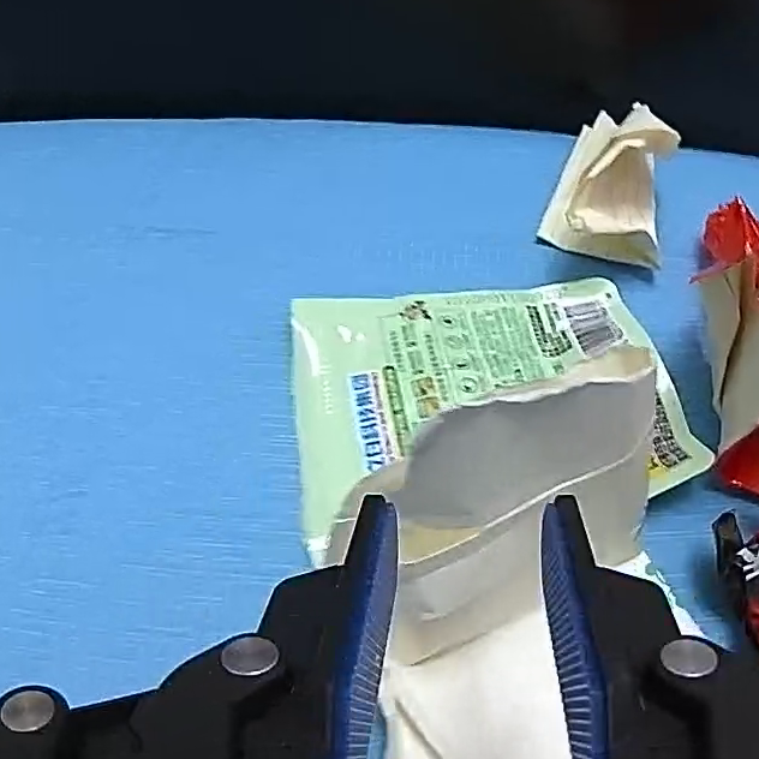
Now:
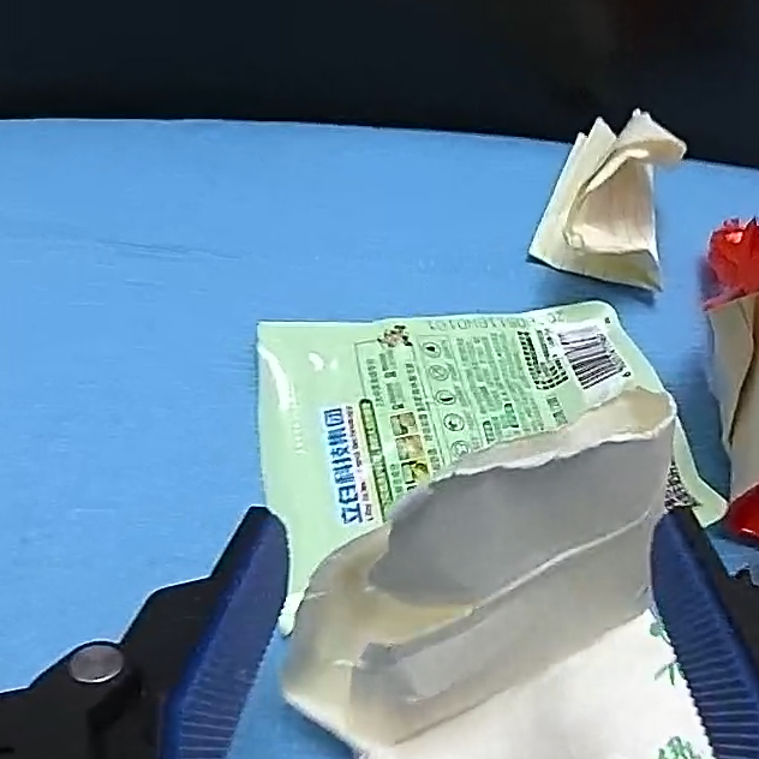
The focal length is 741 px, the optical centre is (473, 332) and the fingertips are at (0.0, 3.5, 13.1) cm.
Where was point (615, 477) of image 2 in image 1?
[603, 419]
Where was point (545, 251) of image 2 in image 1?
[552, 234]
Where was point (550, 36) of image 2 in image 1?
[552, 35]
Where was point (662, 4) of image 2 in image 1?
[658, 3]
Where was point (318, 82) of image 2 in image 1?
[338, 82]
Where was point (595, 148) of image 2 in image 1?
[597, 138]
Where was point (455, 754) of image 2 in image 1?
[467, 671]
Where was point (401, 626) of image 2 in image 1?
[416, 547]
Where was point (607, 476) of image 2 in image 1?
[596, 418]
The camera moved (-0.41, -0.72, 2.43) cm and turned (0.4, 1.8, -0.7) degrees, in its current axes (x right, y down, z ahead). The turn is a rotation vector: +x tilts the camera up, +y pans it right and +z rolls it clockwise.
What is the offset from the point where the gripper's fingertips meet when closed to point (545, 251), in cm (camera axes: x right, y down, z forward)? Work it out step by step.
Match in image 1: (552, 234)
Lens distortion: too large to triangulate
Depth by eye ≈ 26.9 cm
Right of the camera = (x - centre x) * depth / focal length = (545 - 473) * 26.9 / 741 = 2.6 cm
Down from the camera = (y - centre y) * depth / focal length = (251 - 332) * 26.9 / 741 = -2.9 cm
Offset = (right, down, depth) - fingertips = (2.6, -2.9, 26.9) - (0.0, 3.5, 13.1) = (2.6, -6.4, 13.8) cm
Between the fingers? no
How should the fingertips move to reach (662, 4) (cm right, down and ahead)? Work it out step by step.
Match in image 1: (658, 3)
Lens distortion: large, but it mostly cancels out here
Corrected for the turn = (658, 3) rotated by (-0.4, -1.8, 0.7) degrees = (637, 14)
Shift in x = 637 - 662 = -25 px
Pixels from centre = 637 - 473 = 164 px
Depth = (focal length * move right - pixels from centre * move ahead) / shift = (741 * (-0.41) - 164 * 2.43) / (-25) = (-303.81 - 398.52) / (-25) = -702.33 / (-25) = 28.1 cm
Right of the camera ≈ 7.9 cm
Down from the camera ≈ -13.7 cm
Offset = (right, down, depth) - fingertips = (7.9, -13.7, 28.1) - (0.0, 3.5, 13.1) = (7.9, -17.2, 15.0) cm
Between the fingers? no
